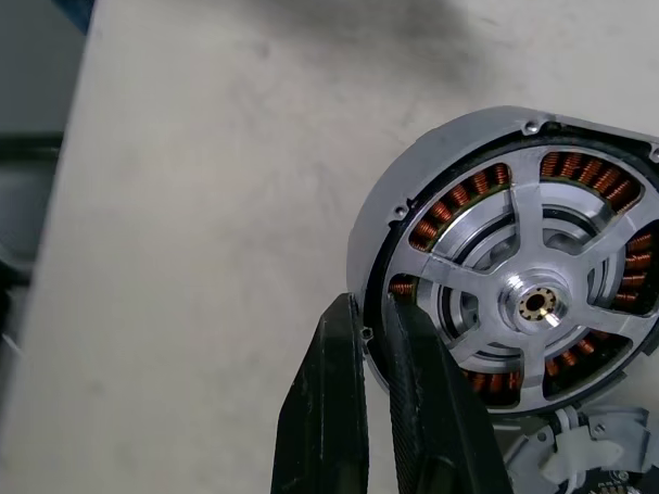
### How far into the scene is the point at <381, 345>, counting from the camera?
10.1 cm.

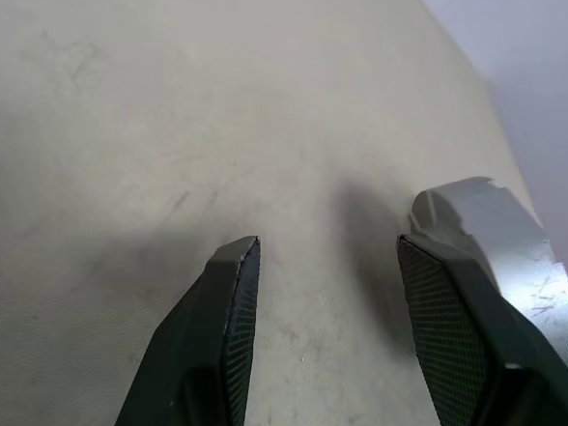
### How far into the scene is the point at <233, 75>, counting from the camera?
17.7 cm.

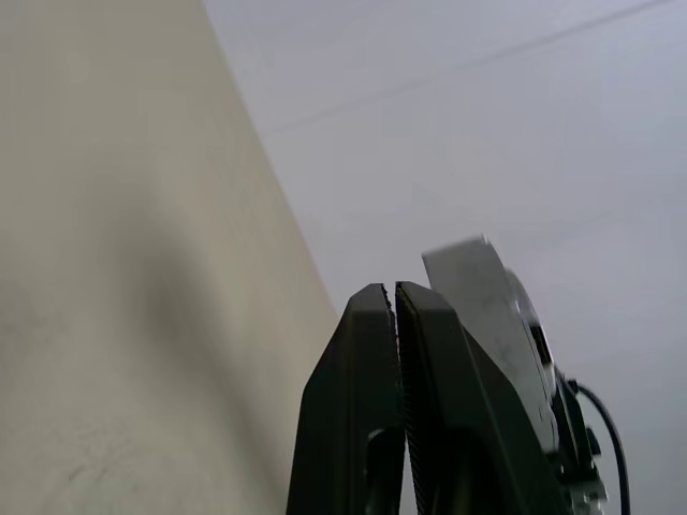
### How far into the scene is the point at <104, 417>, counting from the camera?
19.0 cm.

